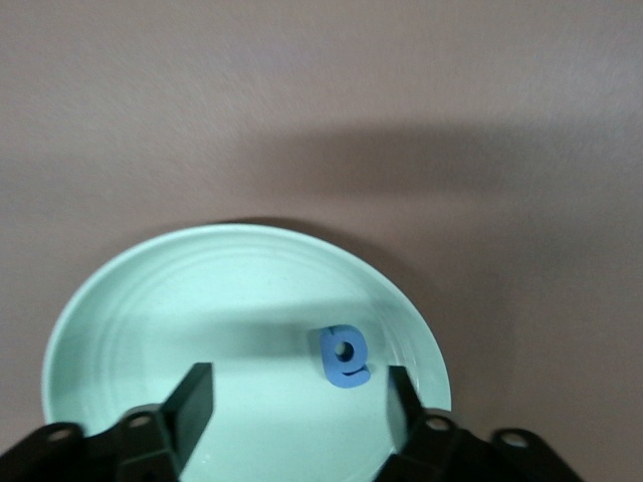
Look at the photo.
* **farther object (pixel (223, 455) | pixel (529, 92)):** Pixel (223, 455)
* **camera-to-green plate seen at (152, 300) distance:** 19.6 cm
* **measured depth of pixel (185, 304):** 19.9 cm
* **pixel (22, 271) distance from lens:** 20.0 cm
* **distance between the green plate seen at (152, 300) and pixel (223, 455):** 10.2 cm
